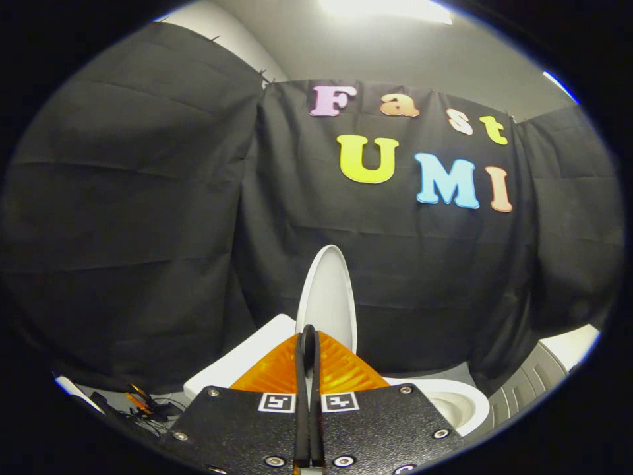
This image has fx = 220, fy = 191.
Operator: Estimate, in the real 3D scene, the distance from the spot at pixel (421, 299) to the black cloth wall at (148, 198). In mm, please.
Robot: 1217 millimeters
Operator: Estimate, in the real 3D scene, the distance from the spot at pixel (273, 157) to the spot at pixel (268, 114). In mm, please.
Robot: 340 millimeters
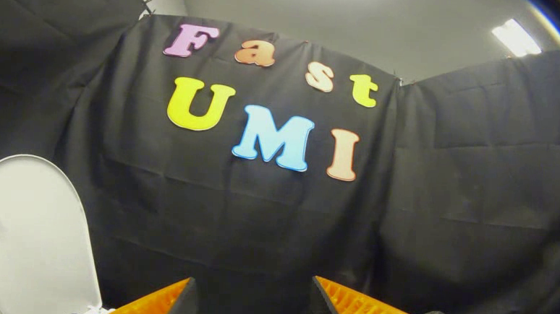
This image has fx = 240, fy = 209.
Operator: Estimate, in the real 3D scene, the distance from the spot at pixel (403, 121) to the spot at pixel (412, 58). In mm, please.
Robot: 885 millimeters
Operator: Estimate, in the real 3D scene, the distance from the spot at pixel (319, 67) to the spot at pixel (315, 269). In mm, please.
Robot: 1273 millimeters
